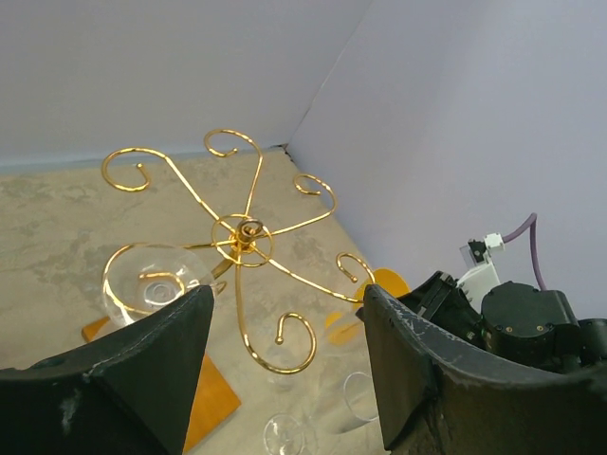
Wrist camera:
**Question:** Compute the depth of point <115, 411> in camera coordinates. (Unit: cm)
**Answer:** Approximately 7.1 cm.

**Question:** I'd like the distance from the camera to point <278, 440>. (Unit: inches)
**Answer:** Around 21.3 in.

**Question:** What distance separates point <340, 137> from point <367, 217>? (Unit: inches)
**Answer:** 8.4 in

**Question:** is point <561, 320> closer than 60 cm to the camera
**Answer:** Yes.

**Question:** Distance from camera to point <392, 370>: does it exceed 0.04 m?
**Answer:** Yes.

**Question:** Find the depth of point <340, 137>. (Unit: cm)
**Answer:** 93.9 cm, roughly.

